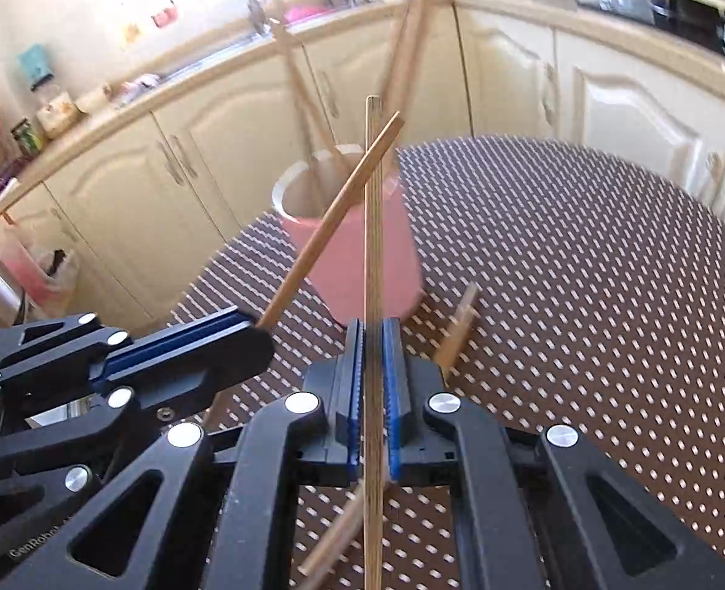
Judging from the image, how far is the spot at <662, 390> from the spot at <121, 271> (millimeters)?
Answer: 1332 mm
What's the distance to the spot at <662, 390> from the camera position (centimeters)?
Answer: 18.5 cm
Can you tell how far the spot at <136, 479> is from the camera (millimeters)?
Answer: 58 mm
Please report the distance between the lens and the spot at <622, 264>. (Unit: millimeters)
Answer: 251 mm
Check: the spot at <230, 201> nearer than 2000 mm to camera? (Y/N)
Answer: Y
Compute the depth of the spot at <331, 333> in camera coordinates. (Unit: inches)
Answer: 11.4 in
